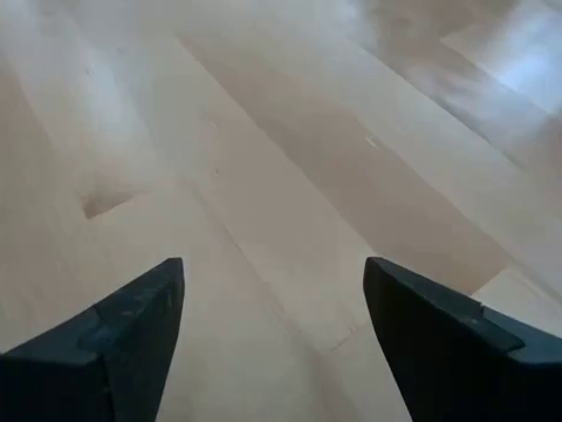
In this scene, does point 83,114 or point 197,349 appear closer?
point 197,349

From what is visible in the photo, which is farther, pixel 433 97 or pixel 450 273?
pixel 433 97

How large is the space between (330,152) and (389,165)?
29 millimetres

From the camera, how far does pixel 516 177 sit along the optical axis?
194mm

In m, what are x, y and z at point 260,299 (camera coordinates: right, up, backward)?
(-0.009, -0.035, -0.151)

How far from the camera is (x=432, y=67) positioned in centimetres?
24.0

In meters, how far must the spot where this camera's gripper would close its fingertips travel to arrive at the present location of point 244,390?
0.052

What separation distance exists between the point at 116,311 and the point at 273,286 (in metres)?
0.091

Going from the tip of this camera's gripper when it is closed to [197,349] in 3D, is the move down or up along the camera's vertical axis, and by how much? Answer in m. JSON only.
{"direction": "down", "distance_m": 0.033}

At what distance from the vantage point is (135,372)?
0.179 feet

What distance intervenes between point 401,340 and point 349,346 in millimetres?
60

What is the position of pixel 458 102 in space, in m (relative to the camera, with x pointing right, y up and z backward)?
(0.099, 0.061, -0.223)

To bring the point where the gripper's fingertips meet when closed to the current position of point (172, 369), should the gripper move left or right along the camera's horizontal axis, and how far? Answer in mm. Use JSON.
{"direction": "left", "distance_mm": 21}

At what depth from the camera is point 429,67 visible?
0.240 m

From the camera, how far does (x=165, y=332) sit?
0.067m

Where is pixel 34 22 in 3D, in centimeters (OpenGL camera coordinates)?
(-17.4, 13.3, -25.0)

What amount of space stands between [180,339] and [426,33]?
0.261m

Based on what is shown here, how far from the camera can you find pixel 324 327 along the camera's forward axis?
147 mm

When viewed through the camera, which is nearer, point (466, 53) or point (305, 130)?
point (305, 130)

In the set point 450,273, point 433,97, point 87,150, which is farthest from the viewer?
point 433,97

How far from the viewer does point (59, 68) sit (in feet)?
0.734

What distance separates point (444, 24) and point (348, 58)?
0.080 metres

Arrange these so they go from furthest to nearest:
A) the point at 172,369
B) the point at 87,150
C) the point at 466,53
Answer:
1. the point at 466,53
2. the point at 87,150
3. the point at 172,369

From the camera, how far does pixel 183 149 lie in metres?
0.192

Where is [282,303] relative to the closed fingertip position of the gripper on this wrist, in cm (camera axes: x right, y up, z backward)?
(0.0, -1.8, -4.1)

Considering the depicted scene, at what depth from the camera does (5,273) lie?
0.148 m

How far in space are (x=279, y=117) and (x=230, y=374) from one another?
133 mm
